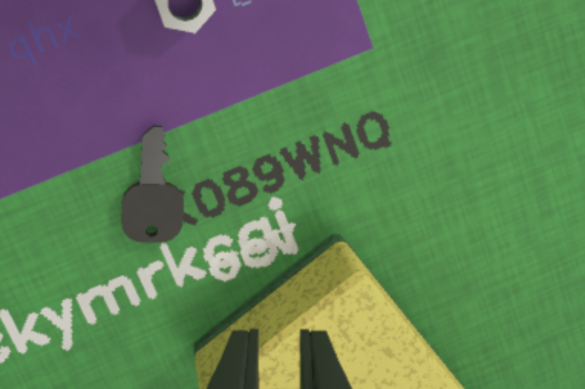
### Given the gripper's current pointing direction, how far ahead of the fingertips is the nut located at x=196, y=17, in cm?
10.2 centimeters

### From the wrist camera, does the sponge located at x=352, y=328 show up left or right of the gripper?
Right

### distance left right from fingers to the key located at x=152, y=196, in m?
0.040 meters left

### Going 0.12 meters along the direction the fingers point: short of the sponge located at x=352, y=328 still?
No

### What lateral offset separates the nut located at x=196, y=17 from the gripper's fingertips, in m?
0.025 meters left

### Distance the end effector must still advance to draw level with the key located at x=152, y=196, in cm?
11.0 centimeters

